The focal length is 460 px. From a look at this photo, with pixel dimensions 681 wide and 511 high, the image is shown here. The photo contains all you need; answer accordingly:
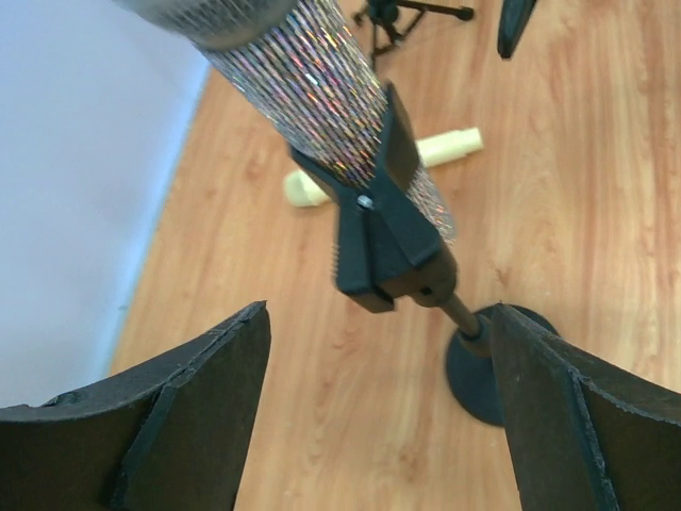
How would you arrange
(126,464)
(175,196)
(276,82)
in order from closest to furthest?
(126,464)
(276,82)
(175,196)

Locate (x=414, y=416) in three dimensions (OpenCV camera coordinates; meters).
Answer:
(0.070, 0.152, 0.428)

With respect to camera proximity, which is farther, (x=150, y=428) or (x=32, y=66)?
(x=32, y=66)

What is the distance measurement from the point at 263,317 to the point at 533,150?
420 mm

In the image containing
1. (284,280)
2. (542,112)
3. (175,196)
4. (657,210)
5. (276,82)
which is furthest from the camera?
(175,196)

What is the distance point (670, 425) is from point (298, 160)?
5.29 inches

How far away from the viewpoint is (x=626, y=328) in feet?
1.220

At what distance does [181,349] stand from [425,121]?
0.498 metres

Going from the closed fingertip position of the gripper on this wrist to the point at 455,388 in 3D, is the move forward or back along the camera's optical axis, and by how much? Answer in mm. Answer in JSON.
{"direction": "forward", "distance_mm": 264}

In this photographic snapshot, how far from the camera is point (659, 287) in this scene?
1.215ft

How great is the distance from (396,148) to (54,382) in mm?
613

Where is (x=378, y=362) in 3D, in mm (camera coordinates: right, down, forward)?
(39, 109, 465)

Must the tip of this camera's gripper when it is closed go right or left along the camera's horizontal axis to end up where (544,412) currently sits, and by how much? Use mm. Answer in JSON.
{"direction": "right", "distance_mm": 32}

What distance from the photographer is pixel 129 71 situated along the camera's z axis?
68.6 centimetres

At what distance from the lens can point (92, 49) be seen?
0.640 meters

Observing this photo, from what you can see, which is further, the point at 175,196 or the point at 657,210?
the point at 175,196

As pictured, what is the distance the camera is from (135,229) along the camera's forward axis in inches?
27.47

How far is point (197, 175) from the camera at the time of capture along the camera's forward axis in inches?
27.47

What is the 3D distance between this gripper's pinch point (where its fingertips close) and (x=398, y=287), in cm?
1.0

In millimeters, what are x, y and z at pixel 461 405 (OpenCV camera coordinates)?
(109, 135, 406)

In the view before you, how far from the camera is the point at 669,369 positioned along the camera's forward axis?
34.6 cm

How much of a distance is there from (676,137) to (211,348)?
18.92 inches

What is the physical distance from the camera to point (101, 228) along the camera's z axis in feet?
2.147

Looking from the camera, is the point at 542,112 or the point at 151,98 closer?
the point at 542,112

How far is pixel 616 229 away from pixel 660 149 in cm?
9.2

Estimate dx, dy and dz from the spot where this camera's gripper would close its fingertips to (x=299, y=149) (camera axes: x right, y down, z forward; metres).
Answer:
(-0.026, -0.055, 0.010)

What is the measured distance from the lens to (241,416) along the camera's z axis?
0.120 meters
